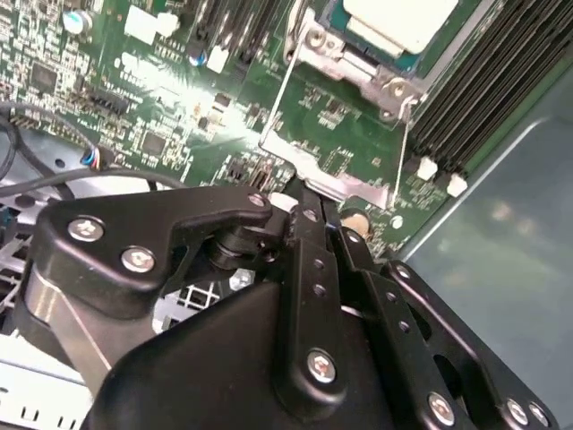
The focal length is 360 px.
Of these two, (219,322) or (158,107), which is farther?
(158,107)

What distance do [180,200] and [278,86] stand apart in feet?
0.337

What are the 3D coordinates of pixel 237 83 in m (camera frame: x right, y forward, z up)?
(-0.023, 0.173, 0.063)

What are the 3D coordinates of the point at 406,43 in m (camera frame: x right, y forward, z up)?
(0.054, 0.156, 0.075)

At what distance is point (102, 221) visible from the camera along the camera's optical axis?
2.84 inches

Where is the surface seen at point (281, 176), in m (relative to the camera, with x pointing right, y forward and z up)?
(-0.002, 0.202, 0.021)

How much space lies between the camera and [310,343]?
6.5 cm

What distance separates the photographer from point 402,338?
3.13 inches

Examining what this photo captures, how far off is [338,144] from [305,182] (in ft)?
0.176

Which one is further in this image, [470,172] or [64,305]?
[470,172]

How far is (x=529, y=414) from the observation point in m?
0.080

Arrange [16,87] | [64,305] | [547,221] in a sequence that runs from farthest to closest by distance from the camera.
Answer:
[16,87] > [547,221] > [64,305]

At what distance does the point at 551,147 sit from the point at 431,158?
52 millimetres

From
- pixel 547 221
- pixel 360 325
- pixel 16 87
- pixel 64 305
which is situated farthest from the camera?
pixel 16 87

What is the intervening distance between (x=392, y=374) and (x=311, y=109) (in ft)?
0.453

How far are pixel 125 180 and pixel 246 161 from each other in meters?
0.080

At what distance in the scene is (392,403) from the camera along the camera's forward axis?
0.226ft

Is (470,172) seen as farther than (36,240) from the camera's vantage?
Yes

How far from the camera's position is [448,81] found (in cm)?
17.1

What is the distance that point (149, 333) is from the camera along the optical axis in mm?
67

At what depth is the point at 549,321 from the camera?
0.877ft

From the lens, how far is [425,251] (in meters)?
0.212

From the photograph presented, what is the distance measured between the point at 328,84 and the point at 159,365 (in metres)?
0.152
